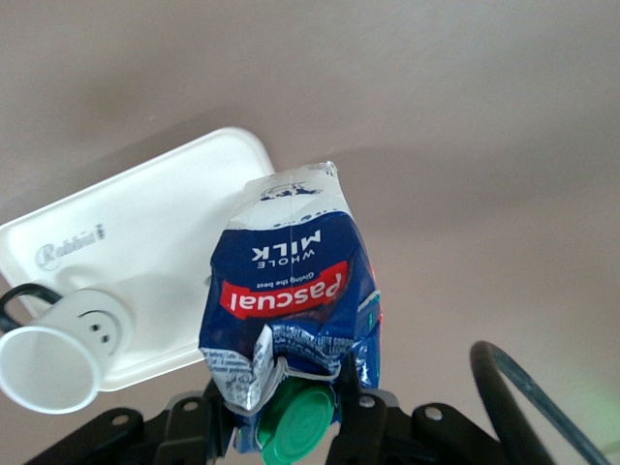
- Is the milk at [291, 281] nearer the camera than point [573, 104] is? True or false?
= True.
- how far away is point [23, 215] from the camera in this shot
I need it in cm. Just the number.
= 38.2
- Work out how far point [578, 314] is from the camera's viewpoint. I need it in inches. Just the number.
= 16.7
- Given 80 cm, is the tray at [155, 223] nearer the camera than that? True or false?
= True.
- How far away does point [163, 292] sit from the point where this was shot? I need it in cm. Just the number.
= 40.4
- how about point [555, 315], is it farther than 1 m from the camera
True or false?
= False.
